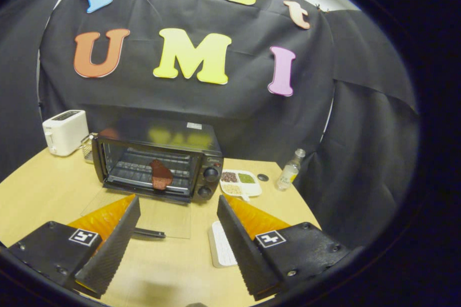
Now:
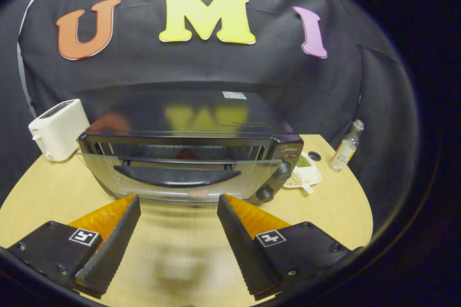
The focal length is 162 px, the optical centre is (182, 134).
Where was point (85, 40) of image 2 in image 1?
[96, 62]
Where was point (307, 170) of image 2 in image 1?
[249, 186]
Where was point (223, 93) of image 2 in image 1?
[187, 124]
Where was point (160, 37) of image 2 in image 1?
[154, 72]
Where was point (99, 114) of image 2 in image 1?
[99, 126]
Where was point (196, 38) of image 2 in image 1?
[181, 76]
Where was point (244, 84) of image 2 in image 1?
[211, 117]
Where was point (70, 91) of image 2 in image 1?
[77, 102]
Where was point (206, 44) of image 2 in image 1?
[188, 82]
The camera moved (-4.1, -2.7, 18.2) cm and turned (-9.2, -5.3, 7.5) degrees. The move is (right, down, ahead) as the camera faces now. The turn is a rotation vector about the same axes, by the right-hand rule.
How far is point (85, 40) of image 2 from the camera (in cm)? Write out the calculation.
Match in image 1: (96, 62)
Lens distortion: too large to triangulate
Estimated depth: about 44.8 cm
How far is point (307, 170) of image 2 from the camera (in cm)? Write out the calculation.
Match in image 1: (249, 186)
Lens distortion: too large to triangulate
Estimated depth: about 34.2 cm
